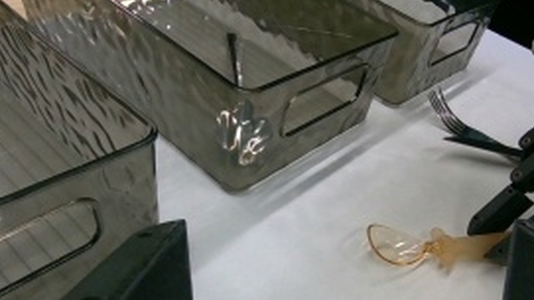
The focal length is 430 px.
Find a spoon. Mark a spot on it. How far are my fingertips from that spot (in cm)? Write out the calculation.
Where the fingertips would meet: at (354, 237), depth ≈ 11.2 cm
Spoon: at (408, 243), depth ≈ 27.1 cm
Forward = object depth - fingertip depth = 27.1 - 11.2 = 15.9 cm
Right of the fingertips ≈ 5.0 cm
Down from the fingertips ≈ 1.3 cm
Distance = sqrt(forward^2 + right^2 + down^2) = sqrt(15.9^2 + 5.0^2 + 1.3^2) = 16.7 cm
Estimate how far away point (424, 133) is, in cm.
36.2
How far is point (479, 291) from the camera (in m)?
0.26
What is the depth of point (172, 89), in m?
0.25
